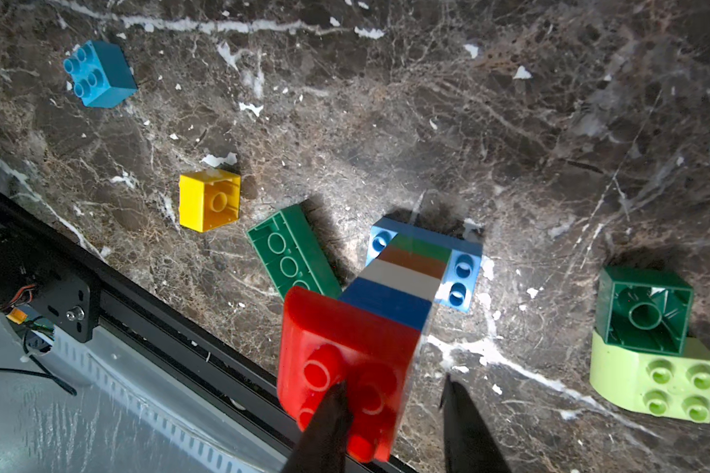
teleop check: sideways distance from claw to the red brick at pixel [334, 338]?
Left by 17 mm
